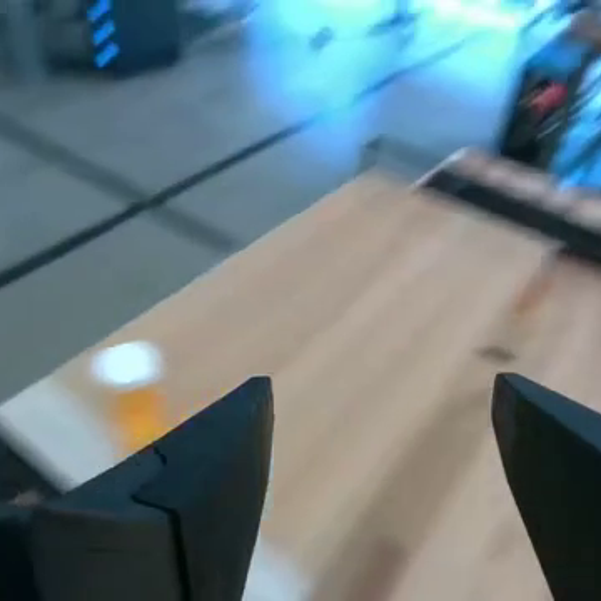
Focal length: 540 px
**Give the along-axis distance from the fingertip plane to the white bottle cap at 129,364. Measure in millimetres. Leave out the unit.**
149

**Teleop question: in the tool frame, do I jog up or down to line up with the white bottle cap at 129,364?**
down

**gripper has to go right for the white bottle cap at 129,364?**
No

